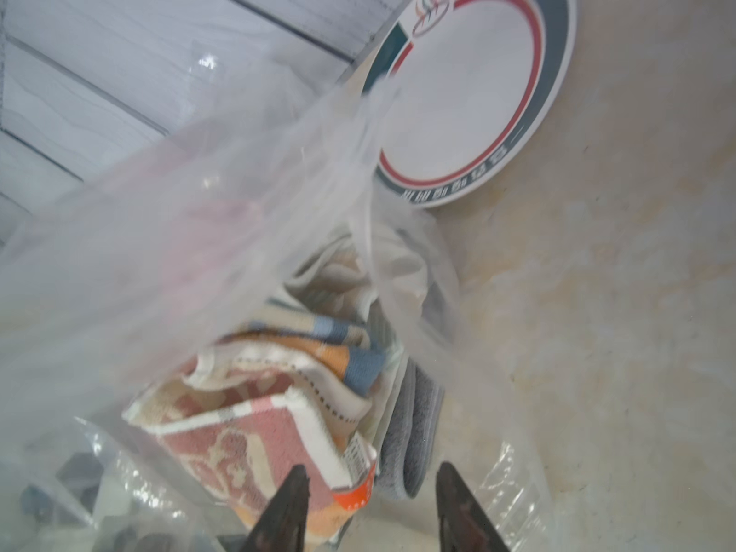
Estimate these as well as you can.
the spot at pixel column 623, row 520 distance from viewpoint ... 151 mm
d(the spot at pixel column 590, row 367, the spot at pixel column 281, row 27) ... 385 mm
camera-to-spot at pixel column 564, row 520 distance ... 166 mm
